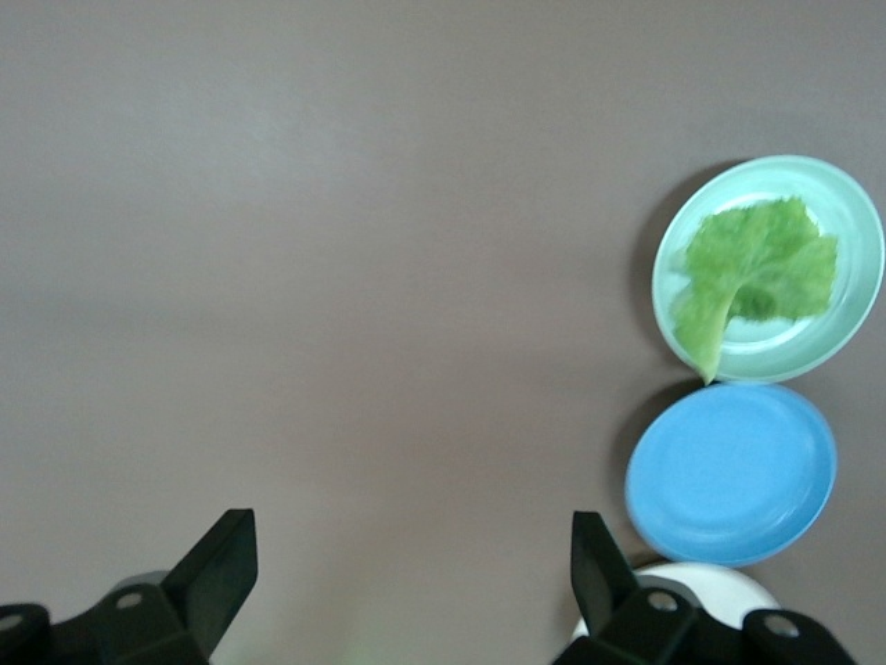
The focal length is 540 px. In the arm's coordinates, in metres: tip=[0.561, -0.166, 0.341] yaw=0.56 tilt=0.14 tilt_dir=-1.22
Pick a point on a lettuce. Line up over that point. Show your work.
Lettuce: pixel (757, 262)
Spot straight below the gripper: (446, 321)
Error right in the picture ≈ 0.273 m
Error up in the picture ≈ 0.052 m
Picture right, in the arm's axes = (cos(yaw), sin(yaw)) = (cos(0.56), sin(0.56)) = (0.847, 0.531)
Picture up, in the arm's axes = (-sin(yaw), cos(yaw)) = (-0.531, 0.847)
Move = error right × picture right + error up × picture up = 0.273 × (0.847, 0.531) + 0.052 × (-0.531, 0.847) = (0.204, 0.189) m
New position = tip + move = (0.561, -0.166) + (0.204, 0.189) = (0.765, 0.023) m
Length of the move = √(0.204² + 0.189²) = 0.278 m
Lined up before moving (within 0.02 m)? 0.278 ≥ 0.02, so no
